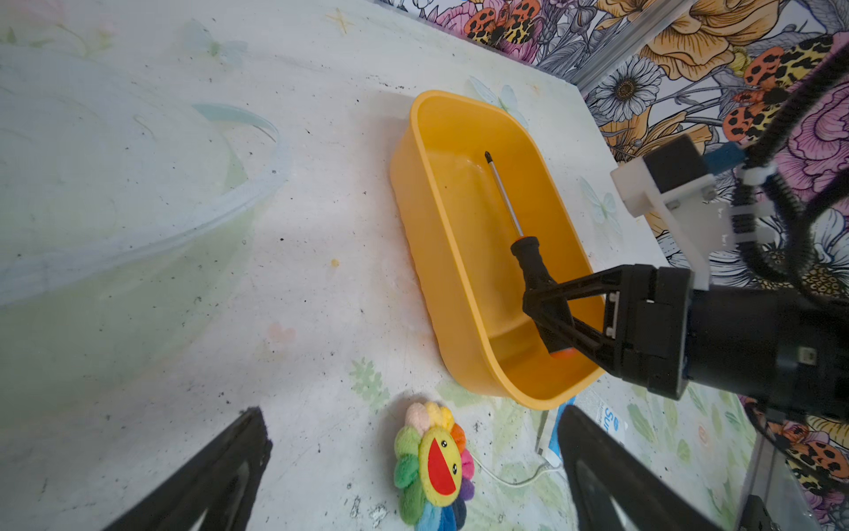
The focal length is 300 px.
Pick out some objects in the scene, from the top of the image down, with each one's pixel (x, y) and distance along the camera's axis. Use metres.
yellow plastic bin: [460, 232]; 0.307 m
colorful flower plush toy: [434, 470]; 0.187 m

